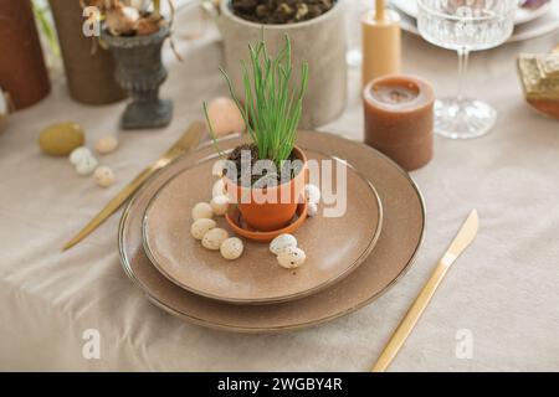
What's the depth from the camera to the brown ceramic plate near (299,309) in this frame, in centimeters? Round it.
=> About 105 centimeters from the camera.
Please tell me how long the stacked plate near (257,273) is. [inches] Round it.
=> Roughly 10 inches at its longest.
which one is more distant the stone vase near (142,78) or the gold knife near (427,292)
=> The stone vase is more distant.
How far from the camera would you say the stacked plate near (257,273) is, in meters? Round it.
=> About 1.07 meters from the camera.
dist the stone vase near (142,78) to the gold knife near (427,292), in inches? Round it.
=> Around 16 inches, point to point.
